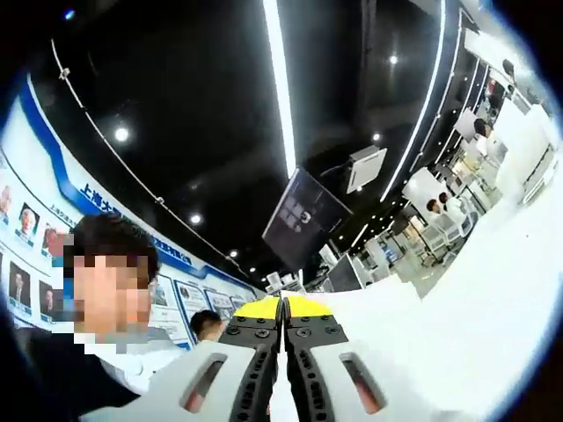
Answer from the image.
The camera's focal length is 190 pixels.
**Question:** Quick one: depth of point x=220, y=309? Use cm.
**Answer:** That's 261.3 cm.

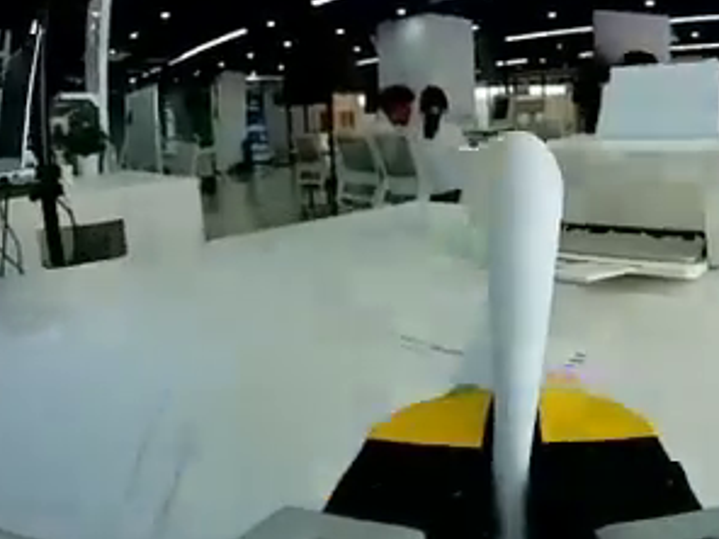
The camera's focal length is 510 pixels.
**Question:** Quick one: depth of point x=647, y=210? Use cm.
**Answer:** That's 56.2 cm.

